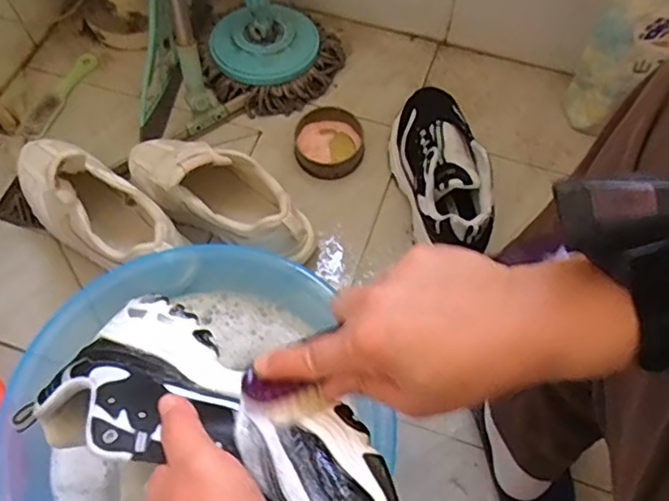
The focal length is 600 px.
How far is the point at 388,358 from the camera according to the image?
0.30 m

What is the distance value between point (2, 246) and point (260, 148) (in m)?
0.37

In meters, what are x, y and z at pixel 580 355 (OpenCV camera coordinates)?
(0.116, 0.050, 0.282)

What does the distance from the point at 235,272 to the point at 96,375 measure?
0.30 meters

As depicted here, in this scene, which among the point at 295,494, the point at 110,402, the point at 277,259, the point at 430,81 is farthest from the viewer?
the point at 430,81

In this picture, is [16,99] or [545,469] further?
[16,99]

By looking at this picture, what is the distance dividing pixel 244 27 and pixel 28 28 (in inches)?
13.51

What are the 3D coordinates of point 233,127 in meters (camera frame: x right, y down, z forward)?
(-0.146, -0.178, 0.862)

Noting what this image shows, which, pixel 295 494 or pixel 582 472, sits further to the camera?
pixel 582 472

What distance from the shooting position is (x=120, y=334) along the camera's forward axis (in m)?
0.43

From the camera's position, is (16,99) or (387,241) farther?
(16,99)

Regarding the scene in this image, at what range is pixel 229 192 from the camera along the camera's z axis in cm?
81.7

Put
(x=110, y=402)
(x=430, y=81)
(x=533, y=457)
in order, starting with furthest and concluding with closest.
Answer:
(x=430, y=81) > (x=533, y=457) > (x=110, y=402)

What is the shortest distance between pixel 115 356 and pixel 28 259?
46.8 centimetres

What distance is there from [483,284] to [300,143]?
0.57 metres

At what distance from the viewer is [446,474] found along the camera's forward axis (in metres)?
0.66

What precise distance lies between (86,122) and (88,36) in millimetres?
162

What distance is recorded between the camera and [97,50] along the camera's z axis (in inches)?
36.66

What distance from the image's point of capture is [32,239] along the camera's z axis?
2.632ft

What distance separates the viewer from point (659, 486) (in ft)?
1.22

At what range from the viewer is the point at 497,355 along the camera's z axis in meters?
0.29

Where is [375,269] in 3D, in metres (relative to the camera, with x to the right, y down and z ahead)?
(0.054, 0.025, 0.792)

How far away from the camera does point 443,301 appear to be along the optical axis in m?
0.31
